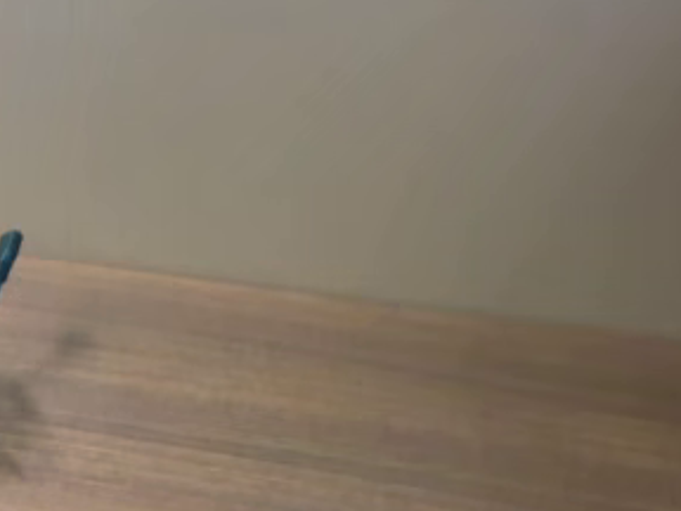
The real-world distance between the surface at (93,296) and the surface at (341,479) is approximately 26 cm.
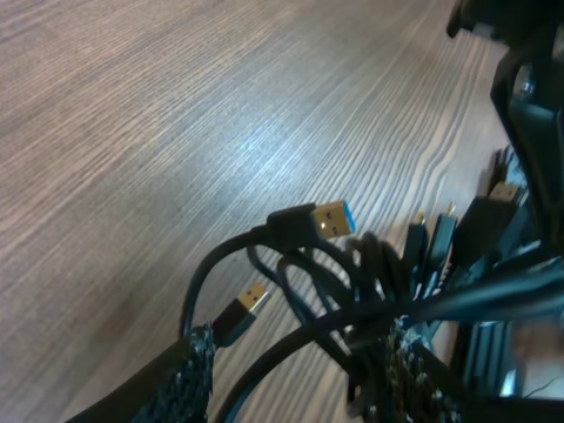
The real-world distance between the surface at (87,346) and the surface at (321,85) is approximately 32 cm.
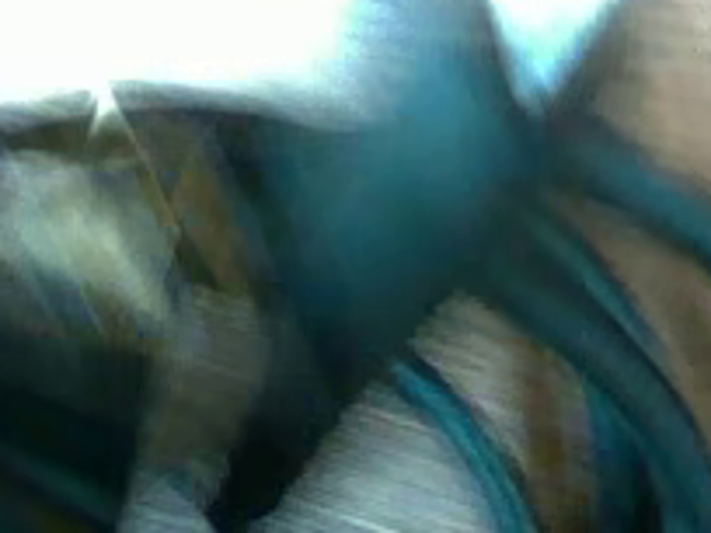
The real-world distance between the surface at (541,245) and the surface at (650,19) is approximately 3 cm.
